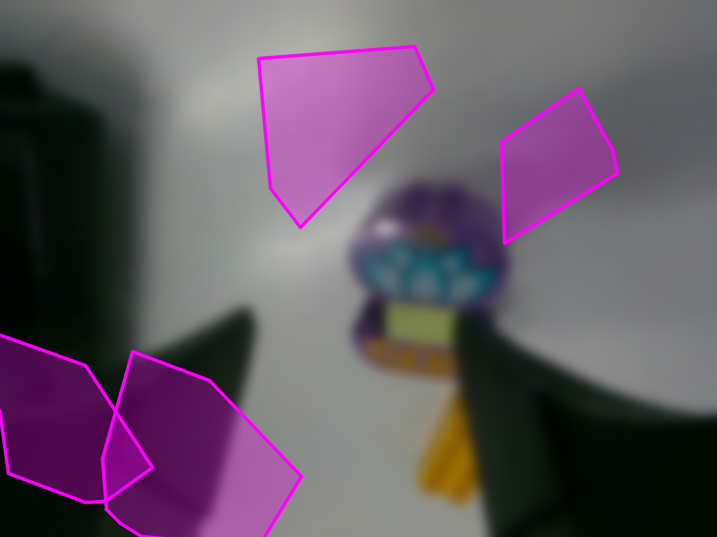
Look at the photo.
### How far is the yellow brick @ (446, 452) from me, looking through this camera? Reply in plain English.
That's 23.6 cm.

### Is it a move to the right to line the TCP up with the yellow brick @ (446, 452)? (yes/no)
yes

